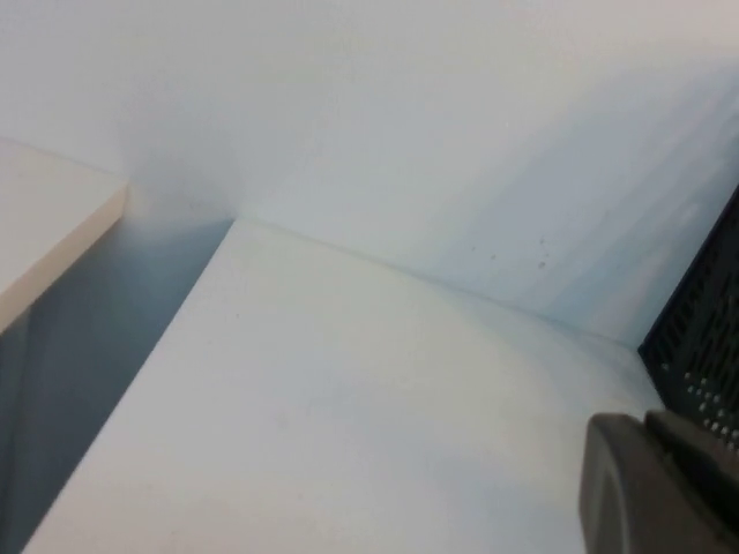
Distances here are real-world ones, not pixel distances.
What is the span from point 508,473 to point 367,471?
0.100 m

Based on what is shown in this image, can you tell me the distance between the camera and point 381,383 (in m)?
0.475

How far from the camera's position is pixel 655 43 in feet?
1.724

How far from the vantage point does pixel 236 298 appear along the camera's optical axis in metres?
0.504

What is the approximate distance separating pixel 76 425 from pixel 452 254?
406 mm

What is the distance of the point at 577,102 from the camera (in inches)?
21.42

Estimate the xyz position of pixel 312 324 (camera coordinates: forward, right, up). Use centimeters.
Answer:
(50.9, -3.9, -2.8)

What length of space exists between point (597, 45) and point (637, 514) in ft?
1.677

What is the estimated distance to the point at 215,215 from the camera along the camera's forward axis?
591 mm

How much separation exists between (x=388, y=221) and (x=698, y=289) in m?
0.266

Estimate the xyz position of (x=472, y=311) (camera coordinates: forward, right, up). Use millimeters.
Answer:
(619, 96, -22)

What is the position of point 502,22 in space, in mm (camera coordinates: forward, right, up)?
(520, 102, 196)

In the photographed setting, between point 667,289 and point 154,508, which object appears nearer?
point 154,508

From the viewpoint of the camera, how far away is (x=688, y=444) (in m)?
0.097

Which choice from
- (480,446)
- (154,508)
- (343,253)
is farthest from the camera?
(343,253)

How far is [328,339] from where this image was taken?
1.640ft

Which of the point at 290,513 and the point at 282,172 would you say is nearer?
the point at 290,513

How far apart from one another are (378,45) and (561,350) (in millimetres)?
300

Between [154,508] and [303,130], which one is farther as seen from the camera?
[303,130]

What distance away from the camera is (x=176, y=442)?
0.366 meters

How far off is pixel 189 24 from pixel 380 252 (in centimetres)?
23.4

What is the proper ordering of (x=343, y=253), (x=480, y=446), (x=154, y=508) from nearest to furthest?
(x=154, y=508)
(x=480, y=446)
(x=343, y=253)

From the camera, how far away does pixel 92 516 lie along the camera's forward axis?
0.309 metres
